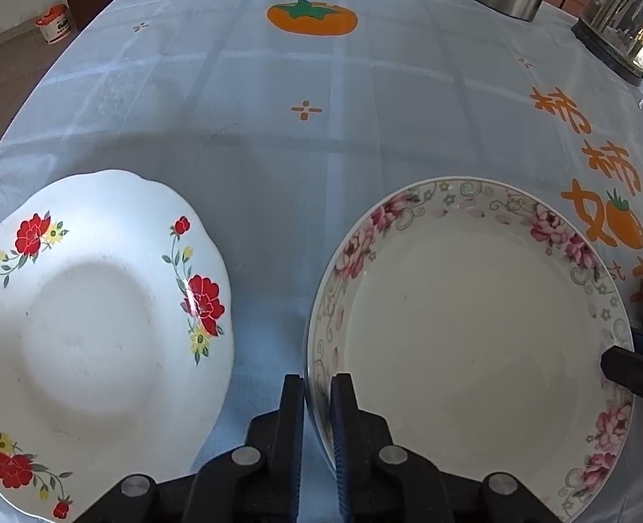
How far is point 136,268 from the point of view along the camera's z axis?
0.168m

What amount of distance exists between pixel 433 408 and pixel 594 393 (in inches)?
3.76

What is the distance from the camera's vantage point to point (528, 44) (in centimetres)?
34.0

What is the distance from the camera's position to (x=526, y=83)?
0.287 metres

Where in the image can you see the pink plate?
(472, 322)

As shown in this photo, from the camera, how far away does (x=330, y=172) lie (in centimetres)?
20.9

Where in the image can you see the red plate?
[87,333]

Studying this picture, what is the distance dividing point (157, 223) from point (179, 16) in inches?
11.57

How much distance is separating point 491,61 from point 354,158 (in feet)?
0.736

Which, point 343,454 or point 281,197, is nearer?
point 343,454

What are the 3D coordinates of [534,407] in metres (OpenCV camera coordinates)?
(0.106, 0.069, 0.144)

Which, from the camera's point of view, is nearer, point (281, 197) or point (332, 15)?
point (281, 197)

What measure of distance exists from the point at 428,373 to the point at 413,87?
21.8 cm

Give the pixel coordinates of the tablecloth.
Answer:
(367, 65)

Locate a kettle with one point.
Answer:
[629, 12]

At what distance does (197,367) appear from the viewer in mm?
136

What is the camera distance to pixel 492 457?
5.26 inches

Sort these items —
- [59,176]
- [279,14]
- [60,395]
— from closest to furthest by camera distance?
1. [60,395]
2. [59,176]
3. [279,14]

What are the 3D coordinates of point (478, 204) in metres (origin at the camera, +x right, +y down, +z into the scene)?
(0.081, -0.031, 0.172)

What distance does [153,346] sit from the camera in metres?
0.155

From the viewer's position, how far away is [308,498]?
13.3cm
